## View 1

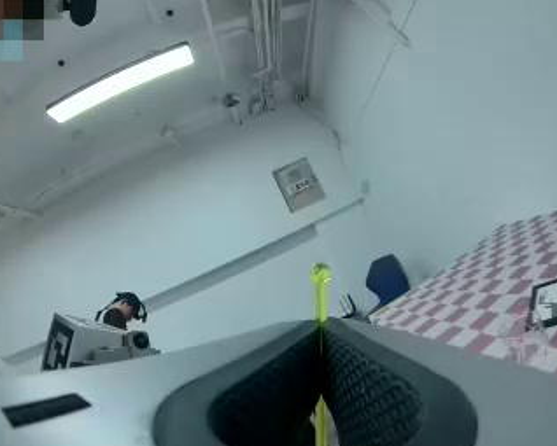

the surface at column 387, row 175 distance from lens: 2.36 m
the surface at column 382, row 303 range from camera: 2.43 m
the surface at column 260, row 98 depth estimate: 3.03 m
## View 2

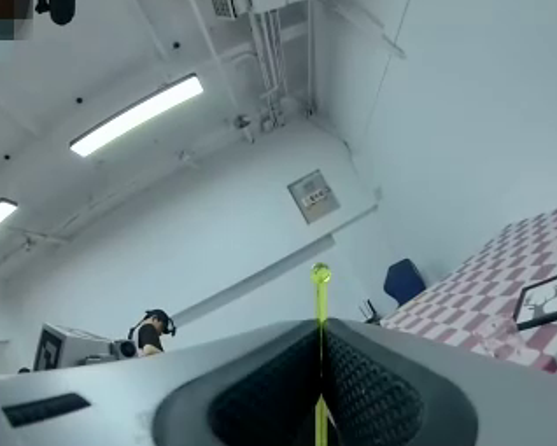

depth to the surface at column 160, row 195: 3.41 m
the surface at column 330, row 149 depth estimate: 3.30 m
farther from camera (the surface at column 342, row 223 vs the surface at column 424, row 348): the surface at column 342, row 223
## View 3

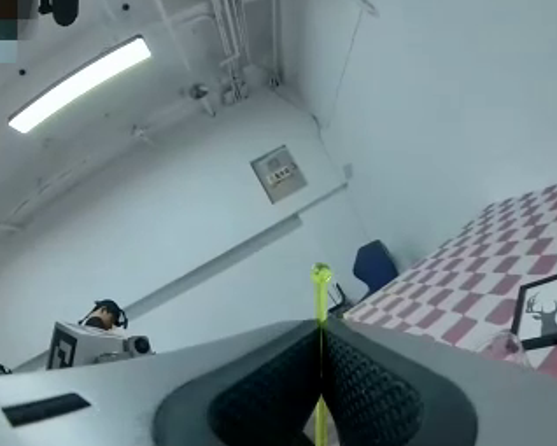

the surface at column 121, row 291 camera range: 2.86 m
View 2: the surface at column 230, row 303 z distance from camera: 3.12 m
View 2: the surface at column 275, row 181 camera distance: 3.29 m
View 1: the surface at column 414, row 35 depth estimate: 1.21 m
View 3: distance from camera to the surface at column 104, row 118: 2.57 m
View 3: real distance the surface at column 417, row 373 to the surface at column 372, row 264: 2.39 m
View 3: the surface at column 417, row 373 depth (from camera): 0.07 m
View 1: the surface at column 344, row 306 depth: 2.76 m
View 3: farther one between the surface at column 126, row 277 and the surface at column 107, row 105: the surface at column 126, row 277
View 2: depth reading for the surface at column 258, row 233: 3.19 m
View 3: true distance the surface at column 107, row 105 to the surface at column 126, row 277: 1.86 m
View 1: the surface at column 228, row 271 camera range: 3.01 m
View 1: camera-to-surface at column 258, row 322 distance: 2.93 m
